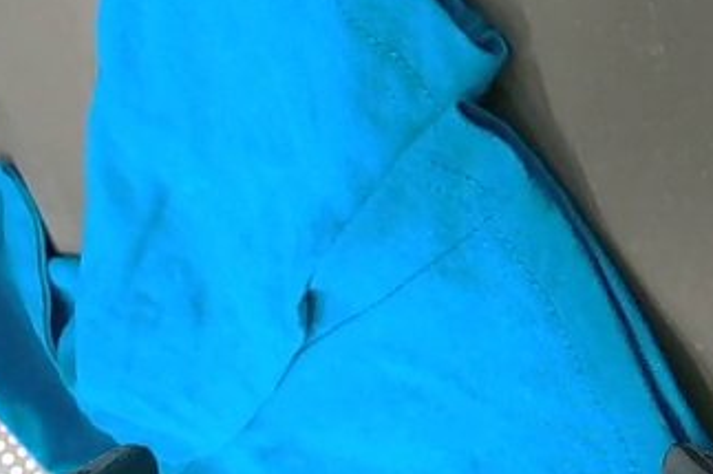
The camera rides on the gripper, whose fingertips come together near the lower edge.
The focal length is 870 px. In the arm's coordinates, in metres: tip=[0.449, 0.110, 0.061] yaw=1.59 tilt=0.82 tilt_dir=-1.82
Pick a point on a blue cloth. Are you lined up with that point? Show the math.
Blue cloth: pixel (389, 371)
Going straight down, the gripper lands at: (564, 353)
Offset right in the picture ≈ -0.050 m
Offset up in the picture ≈ -0.034 m
Picture right, in the arm's axes = (cos(yaw), sin(yaw)) = (cos(1.59), sin(1.59)) = (-0.019, 1.000)
Picture up, in the arm's axes = (-sin(yaw), cos(yaw)) = (-1.000, -0.019)
Move = offset right × picture right + offset up × picture up = -0.050 × (-0.019, 1.000) + (-0.034) × (-1.000, -0.019) = (0.035, -0.049) m
Goal = tip + move = (0.449, 0.110) + (0.035, -0.049) = (0.484, 0.061) m
Length of the move = √(0.035² + (-0.049)²) = 0.060 m
Lined up (within 0.02 m)? 0.060 ≥ 0.02, so no
